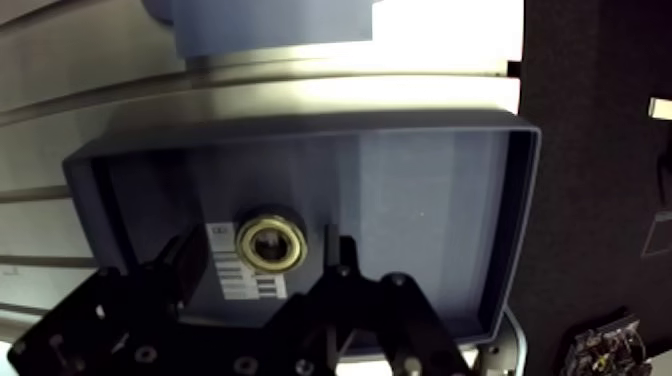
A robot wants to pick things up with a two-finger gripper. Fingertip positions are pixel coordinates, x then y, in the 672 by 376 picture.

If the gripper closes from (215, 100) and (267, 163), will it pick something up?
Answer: Yes

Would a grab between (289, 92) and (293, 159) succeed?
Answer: Yes

